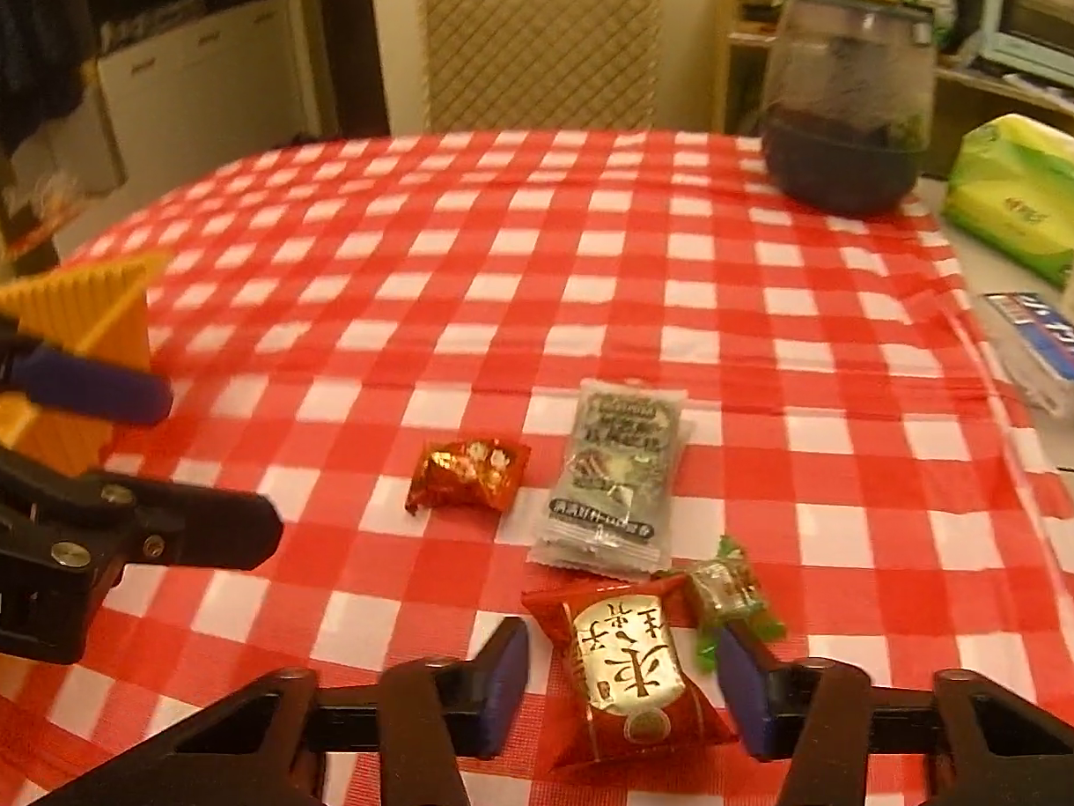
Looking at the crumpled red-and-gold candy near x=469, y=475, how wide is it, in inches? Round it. 1 in.
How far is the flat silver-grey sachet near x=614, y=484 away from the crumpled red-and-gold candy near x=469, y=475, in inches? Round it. 2 in.
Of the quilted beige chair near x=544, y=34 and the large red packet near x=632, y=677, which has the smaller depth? The large red packet.
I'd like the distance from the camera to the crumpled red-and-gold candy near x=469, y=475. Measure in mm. 237 mm.
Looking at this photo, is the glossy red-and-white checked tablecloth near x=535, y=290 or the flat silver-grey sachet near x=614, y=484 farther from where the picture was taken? The glossy red-and-white checked tablecloth.
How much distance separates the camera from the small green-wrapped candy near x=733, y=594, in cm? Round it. 20 cm.
